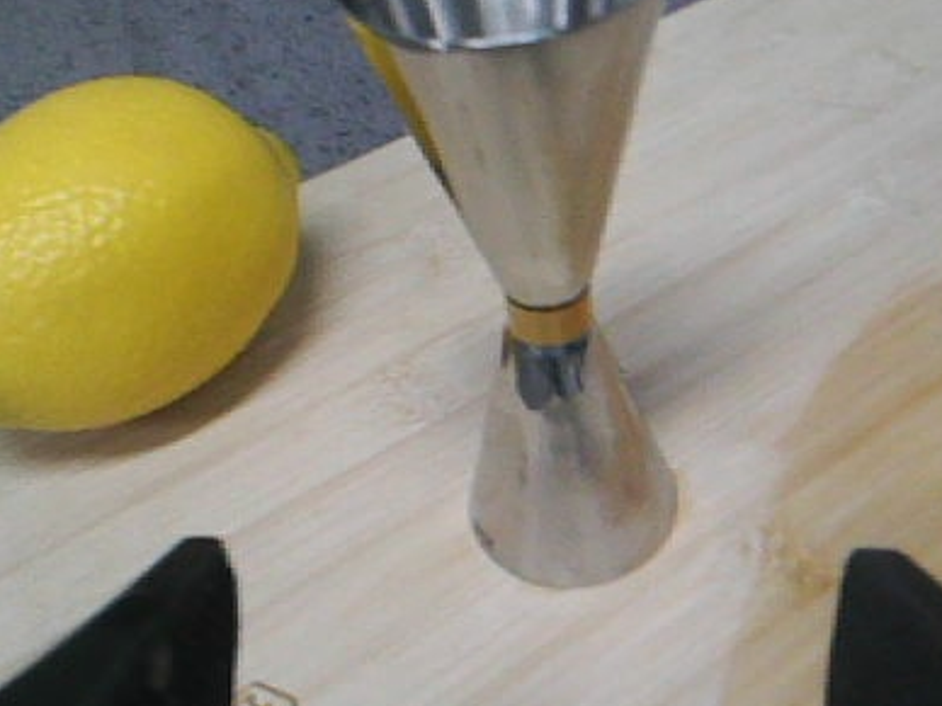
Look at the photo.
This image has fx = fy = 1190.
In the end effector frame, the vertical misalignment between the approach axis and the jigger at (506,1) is 1.9 in up.
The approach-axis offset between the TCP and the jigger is 3.2 in.
